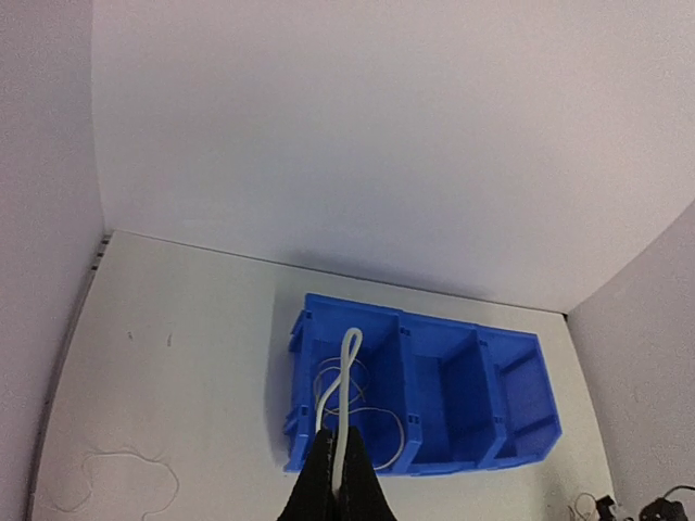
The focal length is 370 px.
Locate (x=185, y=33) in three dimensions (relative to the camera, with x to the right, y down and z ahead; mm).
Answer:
(-176, -259, 353)

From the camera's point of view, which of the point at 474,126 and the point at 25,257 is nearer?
the point at 25,257

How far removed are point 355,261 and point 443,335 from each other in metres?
0.211

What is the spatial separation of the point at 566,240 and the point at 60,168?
2.893 feet

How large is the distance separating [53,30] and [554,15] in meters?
0.569

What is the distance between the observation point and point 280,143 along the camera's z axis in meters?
0.487

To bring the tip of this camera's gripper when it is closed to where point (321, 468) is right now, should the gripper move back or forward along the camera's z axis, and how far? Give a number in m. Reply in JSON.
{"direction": "back", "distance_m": 0.022}

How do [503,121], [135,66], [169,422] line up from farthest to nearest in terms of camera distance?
[503,121], [169,422], [135,66]

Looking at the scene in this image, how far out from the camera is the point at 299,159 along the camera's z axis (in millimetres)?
509

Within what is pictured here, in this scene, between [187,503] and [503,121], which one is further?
[503,121]

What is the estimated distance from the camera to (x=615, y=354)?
0.734 metres

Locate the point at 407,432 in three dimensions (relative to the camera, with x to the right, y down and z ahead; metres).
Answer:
(0.091, 0.227, 0.431)

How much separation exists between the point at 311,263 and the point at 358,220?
0.135 metres

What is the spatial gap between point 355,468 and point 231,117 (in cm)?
46.3

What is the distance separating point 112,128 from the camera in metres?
0.436

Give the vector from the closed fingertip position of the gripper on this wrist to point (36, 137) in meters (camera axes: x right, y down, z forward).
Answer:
(-0.318, -0.178, 0.195)

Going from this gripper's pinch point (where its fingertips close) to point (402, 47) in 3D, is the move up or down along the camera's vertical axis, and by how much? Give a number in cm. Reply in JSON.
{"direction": "up", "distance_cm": 29.9}

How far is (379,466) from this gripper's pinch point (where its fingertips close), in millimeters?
428

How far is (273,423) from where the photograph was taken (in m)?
0.489

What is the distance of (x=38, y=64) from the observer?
246 millimetres

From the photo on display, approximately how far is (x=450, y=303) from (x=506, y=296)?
16.8 cm

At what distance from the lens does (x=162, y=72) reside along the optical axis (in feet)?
1.268

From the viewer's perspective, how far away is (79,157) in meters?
0.412

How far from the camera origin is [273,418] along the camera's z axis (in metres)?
0.495

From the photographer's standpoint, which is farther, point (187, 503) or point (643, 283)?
point (643, 283)

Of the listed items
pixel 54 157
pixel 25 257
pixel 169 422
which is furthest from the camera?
pixel 169 422

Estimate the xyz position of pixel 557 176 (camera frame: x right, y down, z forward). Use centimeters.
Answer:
(37.5, -13.4, 54.3)
